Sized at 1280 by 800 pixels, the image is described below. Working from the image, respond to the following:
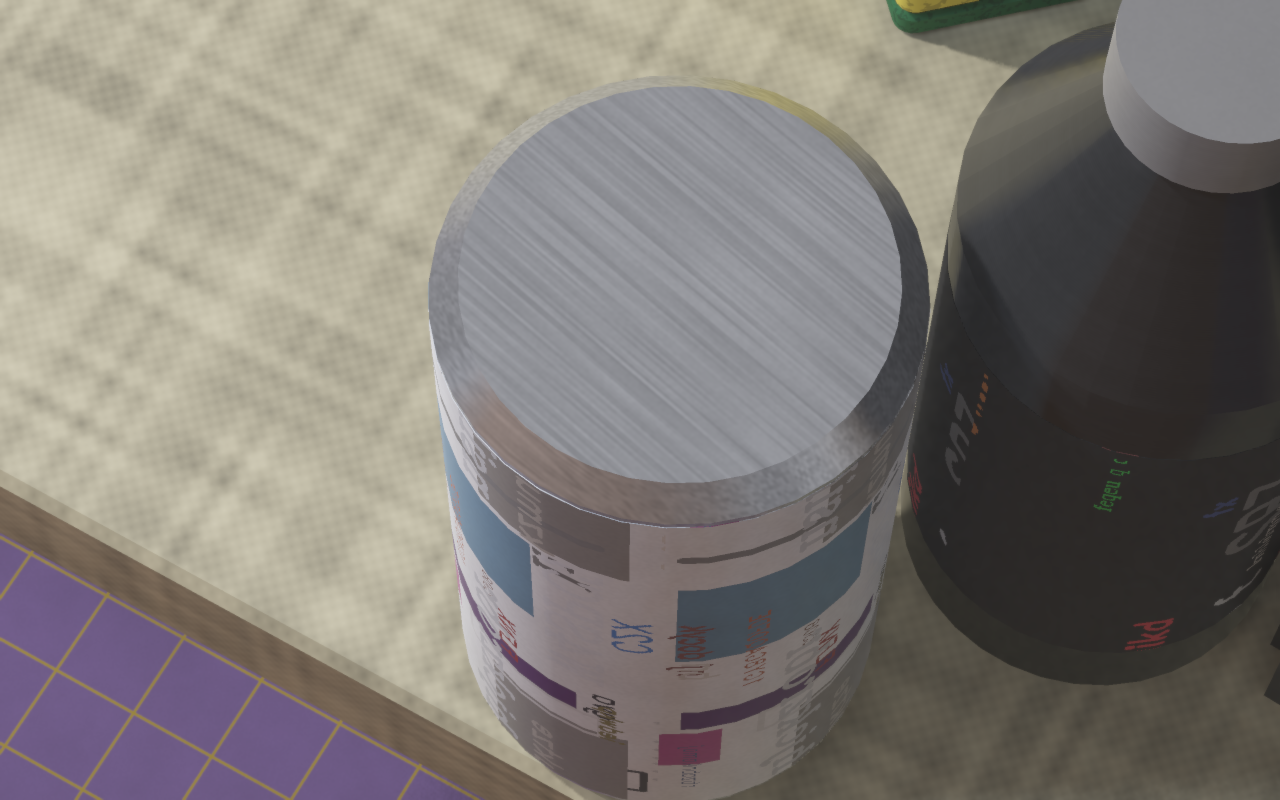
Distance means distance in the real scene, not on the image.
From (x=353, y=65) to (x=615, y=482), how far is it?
0.185 meters

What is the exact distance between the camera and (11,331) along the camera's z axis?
59.0 cm

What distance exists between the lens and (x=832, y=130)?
47.0 cm

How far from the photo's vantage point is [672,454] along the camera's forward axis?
44.7 cm

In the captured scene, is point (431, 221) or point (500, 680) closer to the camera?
point (500, 680)

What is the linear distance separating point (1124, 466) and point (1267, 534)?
1.91 inches

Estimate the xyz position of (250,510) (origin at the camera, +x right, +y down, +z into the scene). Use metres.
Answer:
(-0.064, 0.018, 0.576)

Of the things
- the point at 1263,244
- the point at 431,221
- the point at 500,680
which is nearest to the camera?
the point at 1263,244

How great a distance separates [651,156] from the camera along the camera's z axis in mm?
465

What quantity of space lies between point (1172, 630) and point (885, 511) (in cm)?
7.7

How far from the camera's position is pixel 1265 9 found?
44.2cm

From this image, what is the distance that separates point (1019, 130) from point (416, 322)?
149 millimetres

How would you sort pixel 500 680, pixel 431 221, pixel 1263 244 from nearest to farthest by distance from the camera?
pixel 1263 244, pixel 500 680, pixel 431 221

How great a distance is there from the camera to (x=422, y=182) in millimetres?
602

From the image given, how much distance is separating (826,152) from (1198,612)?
11.8cm

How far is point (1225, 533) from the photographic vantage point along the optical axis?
1.679ft

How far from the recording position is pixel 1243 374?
0.466m

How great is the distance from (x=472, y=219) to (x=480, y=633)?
0.090m

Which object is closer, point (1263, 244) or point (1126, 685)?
point (1263, 244)

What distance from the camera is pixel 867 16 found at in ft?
2.022

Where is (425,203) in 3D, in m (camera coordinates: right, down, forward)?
(-0.037, -0.034, 0.600)

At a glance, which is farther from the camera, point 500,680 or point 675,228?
point 500,680

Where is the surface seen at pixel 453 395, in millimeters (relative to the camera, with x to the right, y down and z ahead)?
(-24, -1, 455)
